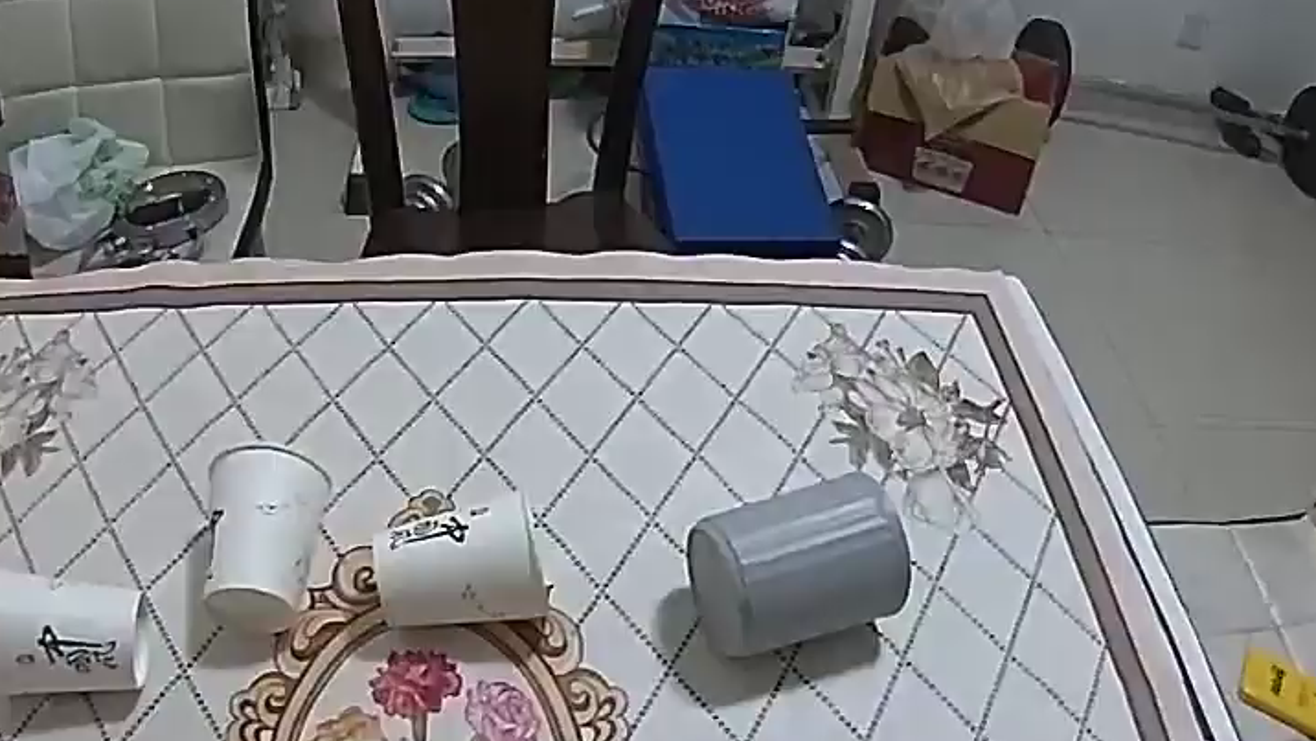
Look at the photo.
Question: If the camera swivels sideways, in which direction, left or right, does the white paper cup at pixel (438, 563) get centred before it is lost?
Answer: left

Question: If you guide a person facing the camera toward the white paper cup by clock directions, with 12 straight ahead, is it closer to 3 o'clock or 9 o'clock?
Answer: 3 o'clock

